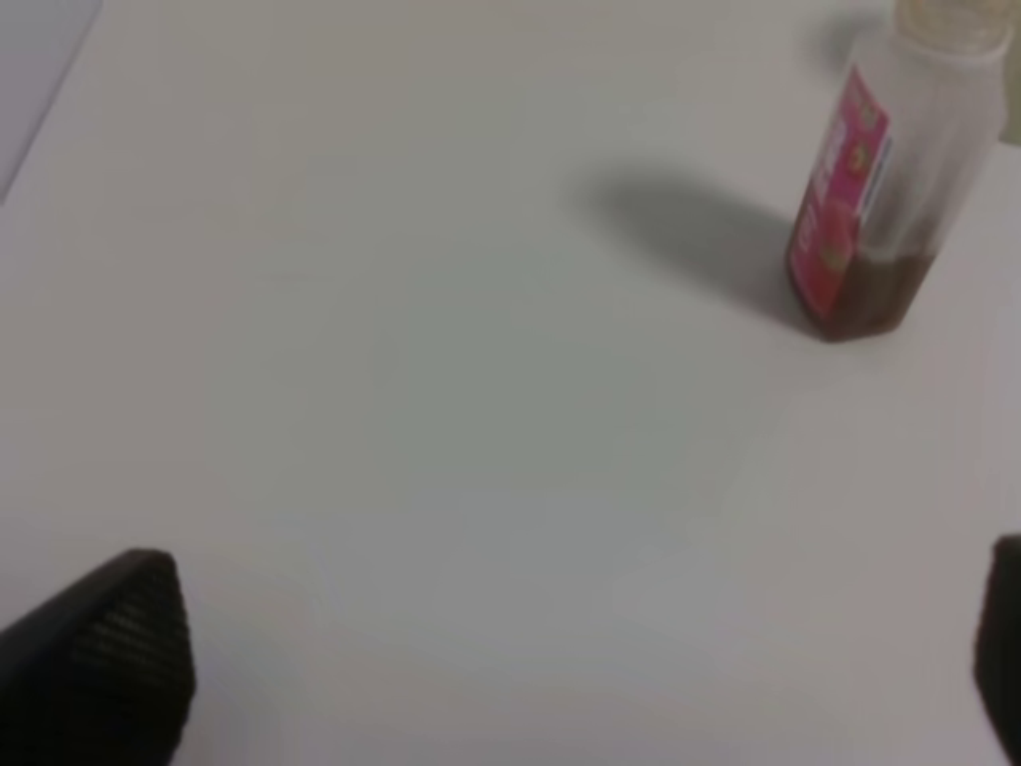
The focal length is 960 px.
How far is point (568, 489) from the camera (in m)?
0.359
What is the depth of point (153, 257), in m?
0.430
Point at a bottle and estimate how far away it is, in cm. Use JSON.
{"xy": [870, 209], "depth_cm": 36.4}
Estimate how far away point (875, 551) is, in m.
0.346
